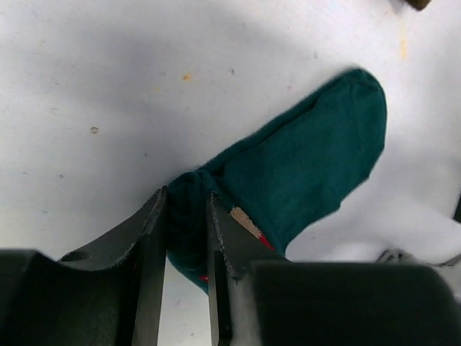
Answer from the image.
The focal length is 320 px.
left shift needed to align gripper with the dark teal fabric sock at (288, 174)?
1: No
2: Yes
1: No
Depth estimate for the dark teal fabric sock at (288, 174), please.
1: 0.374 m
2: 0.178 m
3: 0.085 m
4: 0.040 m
2: 0.178 m
